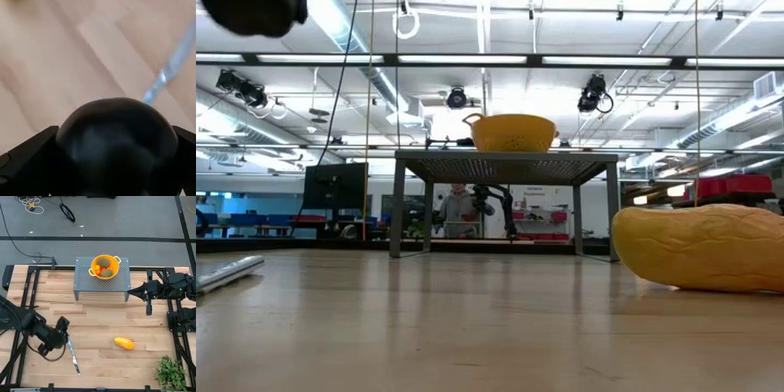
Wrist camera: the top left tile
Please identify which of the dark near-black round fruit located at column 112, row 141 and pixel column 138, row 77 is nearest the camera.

the dark near-black round fruit located at column 112, row 141

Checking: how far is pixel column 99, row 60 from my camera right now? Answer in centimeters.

29.9 cm

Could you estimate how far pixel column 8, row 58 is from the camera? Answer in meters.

0.328 m

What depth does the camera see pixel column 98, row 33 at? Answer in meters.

0.303 m

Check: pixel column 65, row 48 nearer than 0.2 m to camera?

no

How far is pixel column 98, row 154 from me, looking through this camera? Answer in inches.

2.9 in

